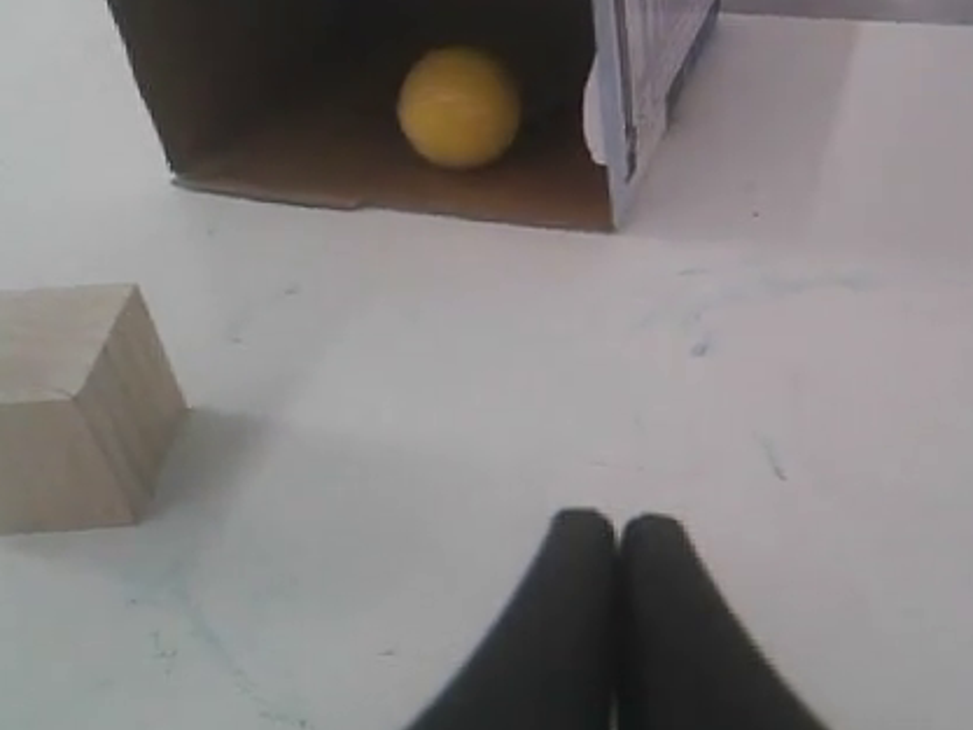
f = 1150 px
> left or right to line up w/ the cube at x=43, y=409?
left
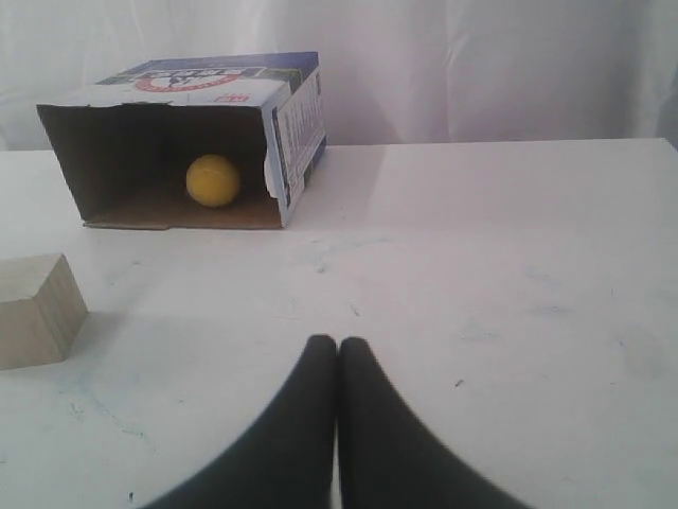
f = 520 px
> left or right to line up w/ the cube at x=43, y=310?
left
